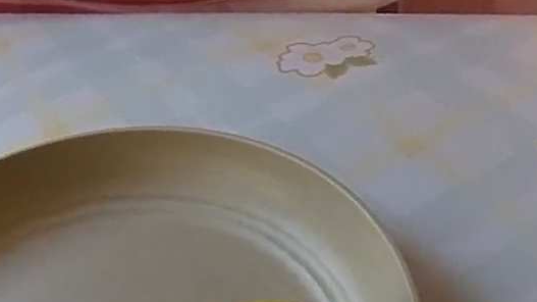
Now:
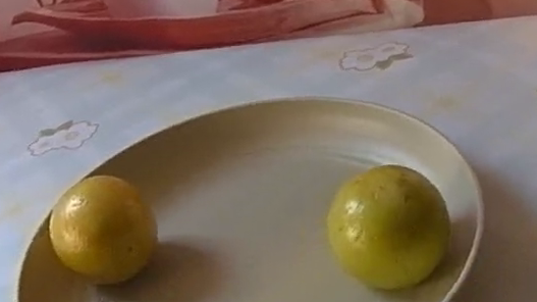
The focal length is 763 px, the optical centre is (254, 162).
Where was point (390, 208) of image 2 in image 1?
out of view
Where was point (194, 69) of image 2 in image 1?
[93, 47]
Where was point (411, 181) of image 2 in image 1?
out of view
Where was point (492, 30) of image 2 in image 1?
[489, 35]
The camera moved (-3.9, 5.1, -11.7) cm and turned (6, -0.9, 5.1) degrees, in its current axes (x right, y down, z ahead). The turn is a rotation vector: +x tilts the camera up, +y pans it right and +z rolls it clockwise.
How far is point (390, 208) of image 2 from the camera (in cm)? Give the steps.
In image 1: out of view, so can't triangulate
Estimated depth ≈ 27.2 cm
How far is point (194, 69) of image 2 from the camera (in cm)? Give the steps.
In image 1: (93, 47)
Lens distortion: small
With the camera's turn undone = (93, 47) rotated by (-6, 0.9, -5.1) degrees = (101, 142)
Parallax in x = 101 - 194 = -93 px
Pixels from centre = 101 - 254 = -153 px
Depth = (focal length · move right - pixels from centre · move ahead) / parallax = (763 · (-3.9) - (-153) · (-11.7)) / (-93) = (-2975.7 - 1790.1) / (-93) = -4765.8 / (-93) = 51.2 cm
